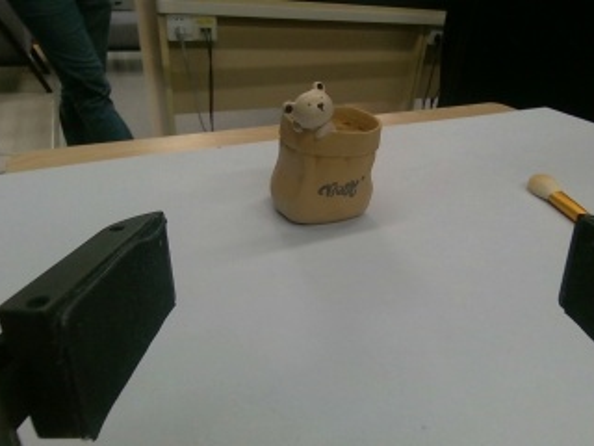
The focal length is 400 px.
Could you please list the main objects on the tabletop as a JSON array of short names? ["tan pot with a bear figure", "brush"]
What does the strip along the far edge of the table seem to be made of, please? Light wood
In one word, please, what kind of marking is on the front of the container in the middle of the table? Lettering
Of the spot at pixel (392, 23) and the tan pot at (325, 171), which lies nearer to the camera? the tan pot at (325, 171)
